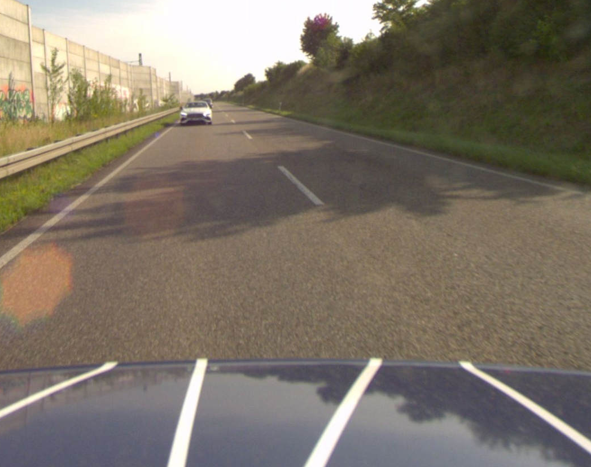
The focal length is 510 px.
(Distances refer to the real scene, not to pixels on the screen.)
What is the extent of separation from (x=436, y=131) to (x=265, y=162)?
913 centimetres

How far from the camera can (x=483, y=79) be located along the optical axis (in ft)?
71.6

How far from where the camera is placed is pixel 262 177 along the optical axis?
1081 cm

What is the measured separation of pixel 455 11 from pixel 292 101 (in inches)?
1362

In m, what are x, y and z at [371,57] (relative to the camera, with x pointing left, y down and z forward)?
(-5.57, -13.10, 38.34)

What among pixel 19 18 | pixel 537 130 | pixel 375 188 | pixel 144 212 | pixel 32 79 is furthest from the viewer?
pixel 32 79

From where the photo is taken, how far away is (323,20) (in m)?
65.6

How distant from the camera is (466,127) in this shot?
60.0 feet

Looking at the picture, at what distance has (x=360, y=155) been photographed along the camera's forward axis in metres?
14.3

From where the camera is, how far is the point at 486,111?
1864cm

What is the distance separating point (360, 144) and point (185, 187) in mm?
8719

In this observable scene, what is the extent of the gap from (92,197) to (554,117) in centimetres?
1266

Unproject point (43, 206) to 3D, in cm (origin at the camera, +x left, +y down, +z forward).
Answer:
(396, -36, 764)

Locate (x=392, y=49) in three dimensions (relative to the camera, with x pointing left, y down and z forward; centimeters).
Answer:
(-655, -1260, 3532)

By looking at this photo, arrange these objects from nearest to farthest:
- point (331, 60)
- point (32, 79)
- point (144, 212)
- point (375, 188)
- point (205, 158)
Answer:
point (144, 212) → point (375, 188) → point (205, 158) → point (32, 79) → point (331, 60)

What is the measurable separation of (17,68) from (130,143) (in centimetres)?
950

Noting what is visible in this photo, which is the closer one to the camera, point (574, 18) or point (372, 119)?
point (574, 18)

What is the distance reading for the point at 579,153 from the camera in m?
12.9

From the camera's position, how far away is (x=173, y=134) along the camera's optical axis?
22676mm

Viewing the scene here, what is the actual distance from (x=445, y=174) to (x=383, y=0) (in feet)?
103

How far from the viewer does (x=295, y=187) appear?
9631 millimetres

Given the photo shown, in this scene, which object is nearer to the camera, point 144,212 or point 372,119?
point 144,212

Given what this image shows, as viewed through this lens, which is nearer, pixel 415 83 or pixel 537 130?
pixel 537 130
